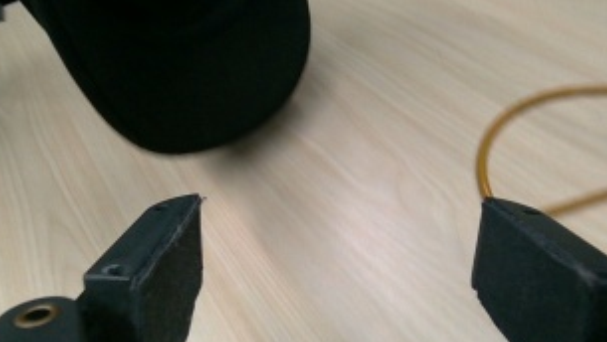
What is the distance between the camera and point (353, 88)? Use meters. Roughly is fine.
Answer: 0.31 m.
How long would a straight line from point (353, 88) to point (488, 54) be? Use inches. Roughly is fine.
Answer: 4 in.
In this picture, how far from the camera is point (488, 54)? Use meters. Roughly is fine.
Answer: 0.32 m.
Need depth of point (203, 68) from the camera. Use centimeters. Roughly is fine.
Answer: 24 cm.
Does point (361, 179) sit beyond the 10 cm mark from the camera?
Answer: Yes.
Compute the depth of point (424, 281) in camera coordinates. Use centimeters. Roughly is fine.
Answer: 21 cm.
